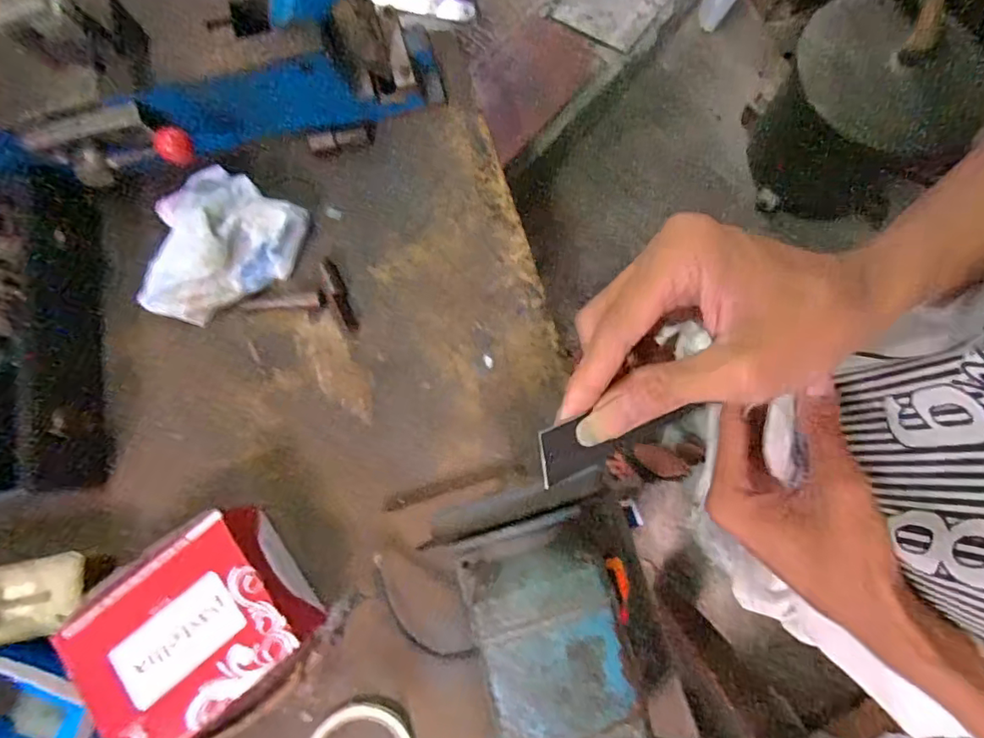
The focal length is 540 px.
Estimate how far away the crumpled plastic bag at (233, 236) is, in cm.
53.3
